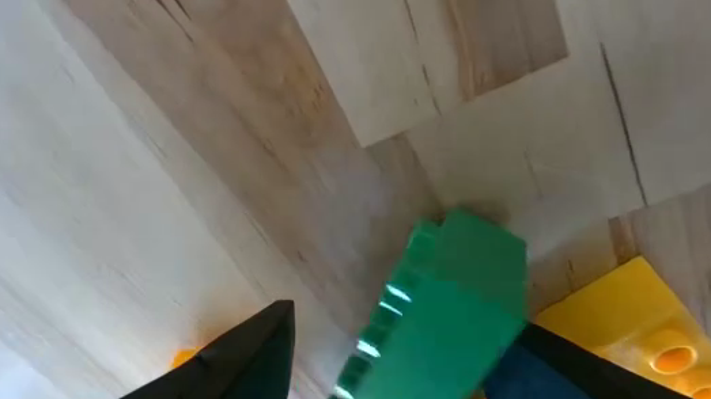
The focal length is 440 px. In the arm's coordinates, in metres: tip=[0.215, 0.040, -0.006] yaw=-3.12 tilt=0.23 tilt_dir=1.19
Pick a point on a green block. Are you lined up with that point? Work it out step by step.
Green block: pixel (437, 345)
Spot straight below the gripper: (391, 324)
Offset right in the picture: about 0.009 m
Offset up in the picture: about 0.011 m, ignoring height (the point only appears below the landing spot because of the viewpoint)
Picture right, in the arm's axes = (cos(yaw), sin(yaw)) = (cos(-3.12), sin(-3.12)) = (-1.000, -0.022)
Picture up, in the arm's axes = (-sin(yaw), cos(yaw)) = (0.022, -1.000)
Move = offset right * picture right + offset up * picture up = 0.009 * (-1.000, -0.022) + 0.011 * (0.022, -1.000) = (-0.009, -0.011) m
Goal = tip + move = (0.215, 0.040) + (-0.009, -0.011) = (0.206, 0.029) m
Length of the move = sqrt((-0.009)^2 + (-0.011)^2) = 0.014 m
Lined up (within 0.02 m)? 0.014 < 0.02, so yes
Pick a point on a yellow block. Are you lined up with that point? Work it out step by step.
Yellow block: pixel (640, 331)
Spot straight below the gripper: (391, 324)
Offset right in the picture: about 0.056 m
Offset up in the picture: about 0.006 m
Picture right, in the arm's axes = (cos(yaw), sin(yaw)) = (cos(-3.12), sin(-3.12)) = (-1.000, -0.022)
Picture up, in the arm's axes = (-sin(yaw), cos(yaw)) = (0.022, -1.000)
Move = offset right * picture right + offset up * picture up = 0.056 * (-1.000, -0.022) + 0.006 * (0.022, -1.000) = (-0.056, -0.007) m
Goal = tip + move = (0.215, 0.040) + (-0.056, -0.007) = (0.159, 0.033) m
Length of the move = sqrt((-0.056)^2 + (-0.007)^2) = 0.056 m
Lined up (within 0.02 m)? 0.056 >= 0.02, so no
